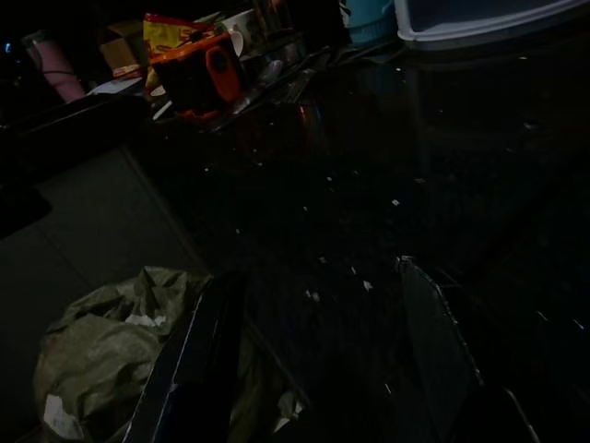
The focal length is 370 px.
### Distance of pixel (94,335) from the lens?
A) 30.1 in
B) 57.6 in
A) 30.1 in

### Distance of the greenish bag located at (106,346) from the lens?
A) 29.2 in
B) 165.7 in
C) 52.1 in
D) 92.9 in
A) 29.2 in

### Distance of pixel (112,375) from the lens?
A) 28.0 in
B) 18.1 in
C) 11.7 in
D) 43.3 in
A) 28.0 in

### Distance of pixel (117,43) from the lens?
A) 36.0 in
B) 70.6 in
A) 36.0 in

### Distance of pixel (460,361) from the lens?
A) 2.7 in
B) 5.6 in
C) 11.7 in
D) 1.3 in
A) 2.7 in

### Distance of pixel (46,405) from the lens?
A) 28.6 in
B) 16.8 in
A) 28.6 in

